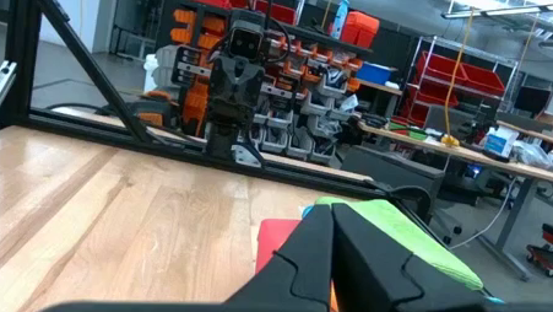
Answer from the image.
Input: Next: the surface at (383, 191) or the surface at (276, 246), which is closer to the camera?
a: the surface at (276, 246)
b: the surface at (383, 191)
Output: a
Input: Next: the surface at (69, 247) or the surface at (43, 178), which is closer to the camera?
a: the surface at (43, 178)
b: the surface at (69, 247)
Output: b
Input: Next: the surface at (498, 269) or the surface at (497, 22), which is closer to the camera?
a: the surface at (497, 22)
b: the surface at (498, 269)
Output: b
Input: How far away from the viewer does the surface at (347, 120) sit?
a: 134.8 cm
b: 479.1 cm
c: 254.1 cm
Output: c
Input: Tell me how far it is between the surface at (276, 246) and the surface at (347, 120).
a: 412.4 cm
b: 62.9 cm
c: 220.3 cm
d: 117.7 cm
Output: c
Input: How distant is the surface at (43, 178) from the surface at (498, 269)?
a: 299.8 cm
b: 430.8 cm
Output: a
